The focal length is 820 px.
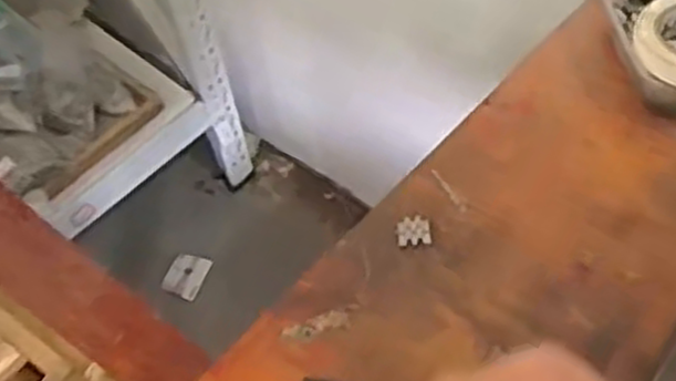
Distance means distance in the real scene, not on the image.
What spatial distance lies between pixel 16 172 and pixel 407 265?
31.27 inches

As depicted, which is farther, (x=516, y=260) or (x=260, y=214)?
(x=260, y=214)

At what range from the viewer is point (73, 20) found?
1.282 meters

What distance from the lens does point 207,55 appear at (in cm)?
116.4

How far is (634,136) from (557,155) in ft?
0.169

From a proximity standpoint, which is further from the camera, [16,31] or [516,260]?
[16,31]

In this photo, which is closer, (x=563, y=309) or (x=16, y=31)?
(x=563, y=309)

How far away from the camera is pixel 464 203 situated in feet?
1.508

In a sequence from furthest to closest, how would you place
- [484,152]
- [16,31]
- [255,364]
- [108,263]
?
1. [108,263]
2. [16,31]
3. [484,152]
4. [255,364]

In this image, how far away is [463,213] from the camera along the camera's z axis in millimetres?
457

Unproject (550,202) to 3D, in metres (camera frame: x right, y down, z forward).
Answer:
(0.120, 0.006, 0.454)

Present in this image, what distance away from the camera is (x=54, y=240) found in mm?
723

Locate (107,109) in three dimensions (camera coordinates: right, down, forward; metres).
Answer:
(-0.320, -0.113, 1.197)

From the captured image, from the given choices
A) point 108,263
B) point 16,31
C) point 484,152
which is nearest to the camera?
point 484,152

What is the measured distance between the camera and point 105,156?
1154 millimetres

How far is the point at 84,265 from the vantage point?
0.719 metres

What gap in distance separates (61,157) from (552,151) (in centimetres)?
81.0

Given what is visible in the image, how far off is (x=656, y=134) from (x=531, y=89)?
81 mm

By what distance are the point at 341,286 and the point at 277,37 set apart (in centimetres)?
77.4

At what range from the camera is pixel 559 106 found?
498 millimetres

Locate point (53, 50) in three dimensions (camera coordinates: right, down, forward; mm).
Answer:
(-368, -181, 1123)

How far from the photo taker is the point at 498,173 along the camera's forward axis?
1.538 ft

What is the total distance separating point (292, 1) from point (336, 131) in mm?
190
